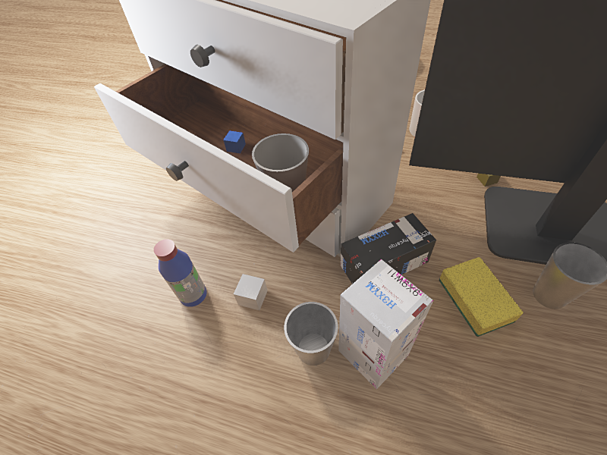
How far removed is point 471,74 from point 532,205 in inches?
13.27

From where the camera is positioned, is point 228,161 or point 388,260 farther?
point 388,260

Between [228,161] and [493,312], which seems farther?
[493,312]

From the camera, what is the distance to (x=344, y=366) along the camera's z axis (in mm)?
555

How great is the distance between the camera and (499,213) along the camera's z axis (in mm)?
701

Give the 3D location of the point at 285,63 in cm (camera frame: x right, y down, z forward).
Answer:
(-2.0, -18.8, 42.7)

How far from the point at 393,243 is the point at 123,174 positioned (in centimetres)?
62.3

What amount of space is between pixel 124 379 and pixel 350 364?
13.44 inches

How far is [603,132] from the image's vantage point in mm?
506

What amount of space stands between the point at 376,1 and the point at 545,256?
1.656ft

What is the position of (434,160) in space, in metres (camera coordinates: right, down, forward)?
(0.218, -0.112, 0.622)

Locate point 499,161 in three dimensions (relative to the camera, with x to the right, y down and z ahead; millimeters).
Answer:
(312, -104, 594)

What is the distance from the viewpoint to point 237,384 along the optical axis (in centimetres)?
55.0

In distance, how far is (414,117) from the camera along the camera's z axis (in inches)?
32.98

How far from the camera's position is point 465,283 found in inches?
23.20

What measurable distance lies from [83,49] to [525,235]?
1.403 metres

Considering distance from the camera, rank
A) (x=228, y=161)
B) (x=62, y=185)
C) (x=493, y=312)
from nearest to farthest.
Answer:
(x=228, y=161), (x=493, y=312), (x=62, y=185)

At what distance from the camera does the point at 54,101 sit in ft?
3.462

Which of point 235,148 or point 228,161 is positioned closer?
point 228,161

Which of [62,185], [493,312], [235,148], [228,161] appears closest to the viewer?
[228,161]

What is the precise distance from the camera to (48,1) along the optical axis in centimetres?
152.5

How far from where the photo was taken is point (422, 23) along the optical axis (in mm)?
466

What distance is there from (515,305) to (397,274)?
0.250 m
